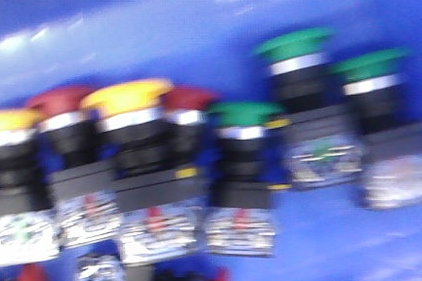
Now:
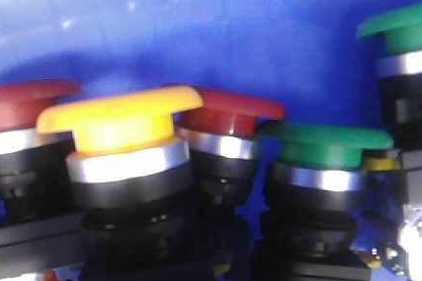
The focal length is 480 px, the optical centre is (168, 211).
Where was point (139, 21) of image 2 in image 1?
[133, 53]
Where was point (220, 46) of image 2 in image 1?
[182, 65]
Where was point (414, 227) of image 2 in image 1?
[295, 157]
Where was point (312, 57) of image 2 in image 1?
[236, 69]
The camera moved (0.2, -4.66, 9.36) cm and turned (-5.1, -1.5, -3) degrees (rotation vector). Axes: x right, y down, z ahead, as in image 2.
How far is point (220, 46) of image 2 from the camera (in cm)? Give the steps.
In image 1: (182, 65)
Lens distortion: small
With the camera's turn undone = (182, 65) rotated by (5.1, 1.5, 3) degrees = (204, 18)
Disparity in y = 18 − 46 = -28 px
Pixels from centre = 18 − 211 = -193 px
Depth = (focal length × move down − pixels from centre × move ahead) / disparity = (480 × (-4.66) − (-193) × 9.36) / (-28) = (-2236.8 − (-1806.48)) / (-28) = -430.32 / (-28) = 15.4 cm
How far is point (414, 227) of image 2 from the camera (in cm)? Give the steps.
In image 1: (295, 157)
Lens distortion: small
With the camera's turn undone = (295, 157) rotated by (5.1, 1.5, 3) degrees = (314, 120)
Disparity in y = 120 − 227 = -107 px
Pixels from centre = 120 − 211 = -91 px
Depth = (focal length × move down − pixels from centre × move ahead) / disparity = (480 × (-4.66) − (-91) × 9.36) / (-107) = (-2236.8 − (-851.76)) / (-107) = -1385.04 / (-107) = 12.9 cm
